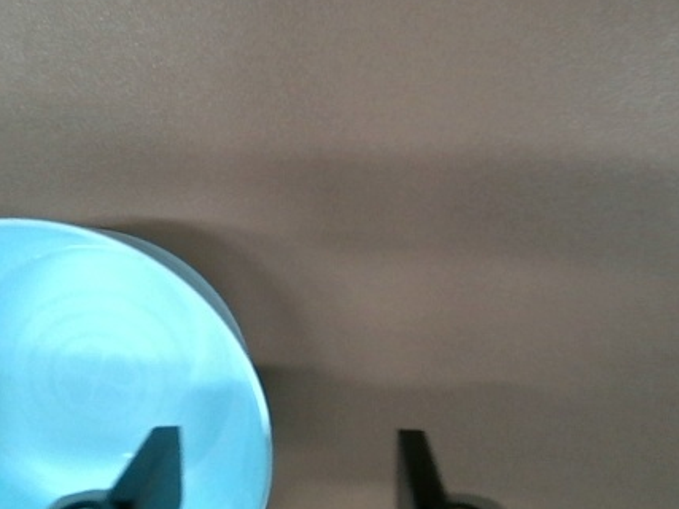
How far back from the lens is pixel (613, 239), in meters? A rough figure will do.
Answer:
Maybe 0.19 m.
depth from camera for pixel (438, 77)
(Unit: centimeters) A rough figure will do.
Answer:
It's roughly 18 cm from the lens.
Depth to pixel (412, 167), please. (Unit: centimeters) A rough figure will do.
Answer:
Around 18 cm.
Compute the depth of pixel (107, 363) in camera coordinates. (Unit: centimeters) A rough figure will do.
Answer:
Somewhere near 19 cm.
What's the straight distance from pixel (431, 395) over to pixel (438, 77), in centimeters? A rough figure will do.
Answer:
About 10 cm.
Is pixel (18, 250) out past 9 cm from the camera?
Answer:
yes
